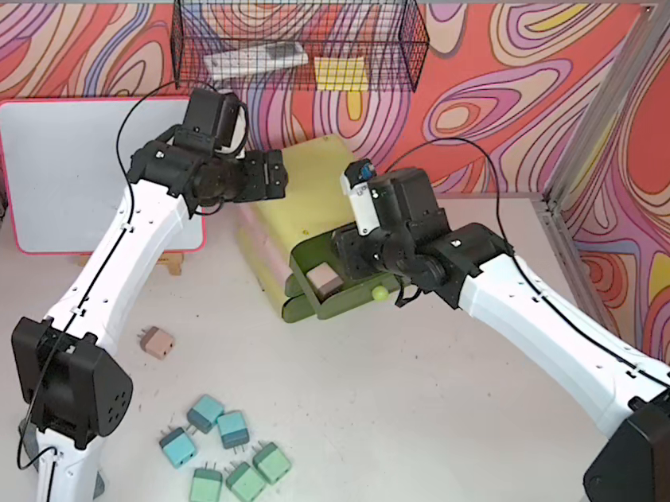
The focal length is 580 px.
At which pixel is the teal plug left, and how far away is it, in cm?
(176, 443), 87.4 cm
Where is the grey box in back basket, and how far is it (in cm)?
(273, 55), 89.8 cm
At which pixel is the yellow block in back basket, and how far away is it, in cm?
(333, 70), 92.3 cm
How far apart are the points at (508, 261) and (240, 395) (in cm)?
50.7
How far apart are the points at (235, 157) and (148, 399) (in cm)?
42.6
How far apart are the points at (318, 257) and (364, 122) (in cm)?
38.2
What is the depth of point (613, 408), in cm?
46.3
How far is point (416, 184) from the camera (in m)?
0.627
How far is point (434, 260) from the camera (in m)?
0.592
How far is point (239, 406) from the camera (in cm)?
92.8
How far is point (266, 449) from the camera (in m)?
0.879
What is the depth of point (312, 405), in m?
0.936
